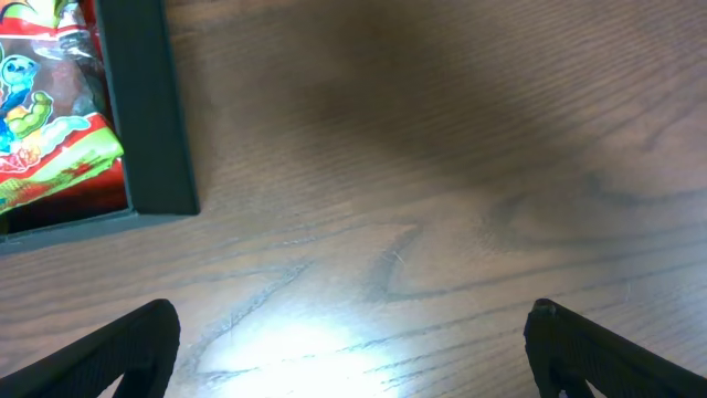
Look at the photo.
Robot, is the Haribo bag located at (60,145) under 0.32 m from your finger tips?
Yes.
